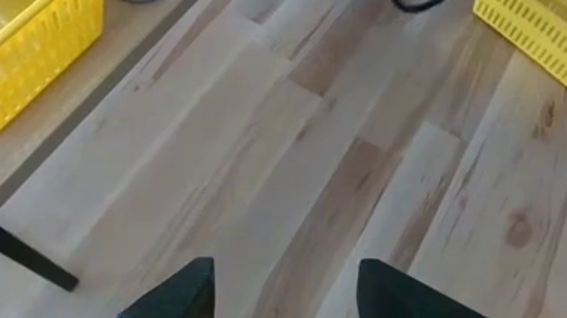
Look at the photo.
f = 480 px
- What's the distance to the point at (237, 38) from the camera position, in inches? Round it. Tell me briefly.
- The camera sees the point at (237, 38) at a depth of 19 inches.
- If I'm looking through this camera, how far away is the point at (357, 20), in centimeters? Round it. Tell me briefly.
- The distance between the lens and the point at (357, 20) is 51 centimeters.
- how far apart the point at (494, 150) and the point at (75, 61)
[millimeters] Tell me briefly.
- A string stretched from the point at (494, 150) to the point at (75, 61) would measure 354 millimeters.
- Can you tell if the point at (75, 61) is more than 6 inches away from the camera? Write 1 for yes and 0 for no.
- 1
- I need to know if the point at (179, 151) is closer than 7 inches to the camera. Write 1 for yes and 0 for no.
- 0
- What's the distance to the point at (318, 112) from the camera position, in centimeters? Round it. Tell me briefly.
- The camera is separated from the point at (318, 112) by 44 centimeters.
